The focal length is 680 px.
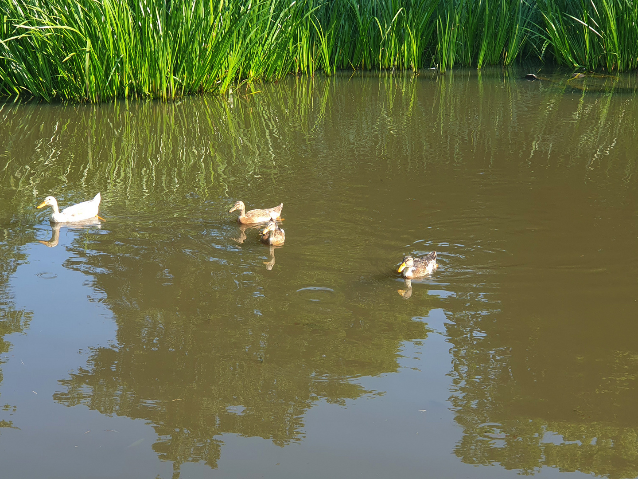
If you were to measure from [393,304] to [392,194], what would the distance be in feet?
7.21

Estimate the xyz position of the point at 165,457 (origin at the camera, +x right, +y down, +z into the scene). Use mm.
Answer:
(-698, 994, 3075)

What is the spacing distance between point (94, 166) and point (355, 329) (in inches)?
181

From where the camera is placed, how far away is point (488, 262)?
16.3 ft

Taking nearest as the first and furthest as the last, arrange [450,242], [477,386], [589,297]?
1. [477,386]
2. [589,297]
3. [450,242]

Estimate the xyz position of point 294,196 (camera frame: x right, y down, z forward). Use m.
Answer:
(-0.24, -0.41, 6.48)

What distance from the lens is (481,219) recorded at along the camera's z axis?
578 centimetres

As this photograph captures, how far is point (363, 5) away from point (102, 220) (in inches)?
358

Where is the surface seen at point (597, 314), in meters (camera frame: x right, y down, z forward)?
(1.70, 0.46, 4.22)

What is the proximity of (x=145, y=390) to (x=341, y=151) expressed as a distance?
4.98m

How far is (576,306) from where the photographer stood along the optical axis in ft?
14.2

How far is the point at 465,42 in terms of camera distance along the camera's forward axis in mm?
14097

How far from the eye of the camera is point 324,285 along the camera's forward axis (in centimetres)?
467

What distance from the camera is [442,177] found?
691 centimetres

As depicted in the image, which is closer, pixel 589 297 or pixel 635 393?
pixel 635 393

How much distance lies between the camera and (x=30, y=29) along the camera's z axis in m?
9.43

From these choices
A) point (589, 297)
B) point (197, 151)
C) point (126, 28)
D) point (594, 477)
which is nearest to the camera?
point (594, 477)

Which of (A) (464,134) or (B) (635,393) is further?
(A) (464,134)

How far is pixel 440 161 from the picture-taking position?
746 cm

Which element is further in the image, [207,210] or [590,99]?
[590,99]

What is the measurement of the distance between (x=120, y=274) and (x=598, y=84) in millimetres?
10104

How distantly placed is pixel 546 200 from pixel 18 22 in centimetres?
773

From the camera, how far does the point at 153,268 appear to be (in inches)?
194
